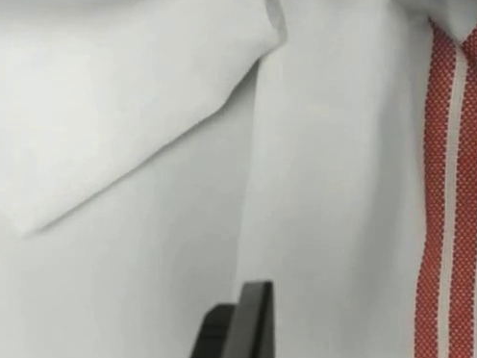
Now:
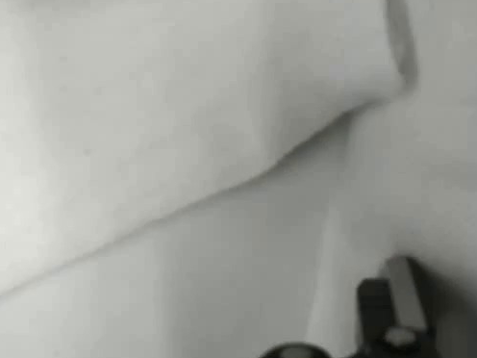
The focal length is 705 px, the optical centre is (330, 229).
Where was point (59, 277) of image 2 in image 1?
[112, 192]
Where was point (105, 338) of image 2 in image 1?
[144, 228]
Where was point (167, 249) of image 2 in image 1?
[176, 166]
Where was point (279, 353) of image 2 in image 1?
on the gripper
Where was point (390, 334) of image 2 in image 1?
on the gripper
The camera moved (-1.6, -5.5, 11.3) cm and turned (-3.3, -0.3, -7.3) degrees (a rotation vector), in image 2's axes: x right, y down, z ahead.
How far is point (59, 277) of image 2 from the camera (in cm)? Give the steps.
Same point in image 1: (112, 192)
Lens distortion: small
Without the rotation = (112, 192) rotated by (3.3, 0.3, 7.3) degrees = (124, 124)
Disparity in y = 124 - 277 = -153 px
Pixels from centre = 124 - 229 = -105 px
Depth = (focal length · move down - pixels from centre · move ahead) / disparity = (705 · (-5.5) - (-105) · 11.3) / (-153) = (-3877.5 - (-1186.5)) / (-153) = -2691 / (-153) = 17.6 cm
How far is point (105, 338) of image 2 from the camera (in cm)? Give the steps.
Same point in image 1: (144, 228)
Lens distortion: small
Without the rotation = (144, 228) rotated by (3.3, 0.3, 7.3) degrees = (152, 164)
Disparity in y = 164 - 338 = -174 px
Pixels from centre = 164 - 229 = -65 px
Depth = (focal length · move down - pixels from centre · move ahead) / disparity = (705 · (-5.5) - (-65) · 11.3) / (-174) = (-3877.5 - (-734.5)) / (-174) = -3143 / (-174) = 18.1 cm
